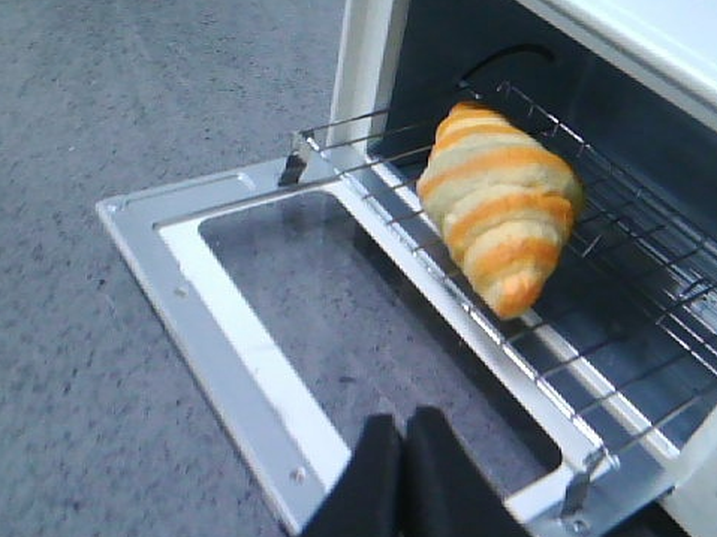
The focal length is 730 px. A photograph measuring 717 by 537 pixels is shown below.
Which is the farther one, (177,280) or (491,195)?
(177,280)

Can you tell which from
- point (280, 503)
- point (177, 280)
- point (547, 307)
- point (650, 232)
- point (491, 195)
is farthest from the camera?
point (650, 232)

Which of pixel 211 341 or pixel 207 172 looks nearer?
pixel 211 341

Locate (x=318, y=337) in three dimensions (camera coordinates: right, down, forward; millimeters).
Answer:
(-22, 38, 409)

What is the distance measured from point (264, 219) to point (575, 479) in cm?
24.6

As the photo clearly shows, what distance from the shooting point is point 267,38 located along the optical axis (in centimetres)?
66.8

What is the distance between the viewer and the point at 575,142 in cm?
53.7

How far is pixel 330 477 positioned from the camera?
308 mm

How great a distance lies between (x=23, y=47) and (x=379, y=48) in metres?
0.309

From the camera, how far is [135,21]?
64.3 centimetres

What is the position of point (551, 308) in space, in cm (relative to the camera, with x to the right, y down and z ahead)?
(11.1, 2.3, 41.4)

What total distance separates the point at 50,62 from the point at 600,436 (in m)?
0.474

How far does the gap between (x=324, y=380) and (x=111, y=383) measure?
0.338 feet

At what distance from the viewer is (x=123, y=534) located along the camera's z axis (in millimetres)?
311

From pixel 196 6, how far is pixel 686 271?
0.489m

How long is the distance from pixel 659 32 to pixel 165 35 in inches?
18.18

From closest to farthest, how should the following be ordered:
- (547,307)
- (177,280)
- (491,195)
(491,195) → (177,280) → (547,307)

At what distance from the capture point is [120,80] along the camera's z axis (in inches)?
22.43

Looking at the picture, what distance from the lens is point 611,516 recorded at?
31.2cm

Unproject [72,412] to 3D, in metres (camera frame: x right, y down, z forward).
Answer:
(-0.131, 0.066, 0.350)

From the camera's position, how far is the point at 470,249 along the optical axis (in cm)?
33.9

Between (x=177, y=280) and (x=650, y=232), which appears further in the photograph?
(x=650, y=232)

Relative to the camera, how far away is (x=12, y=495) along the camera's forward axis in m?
0.315
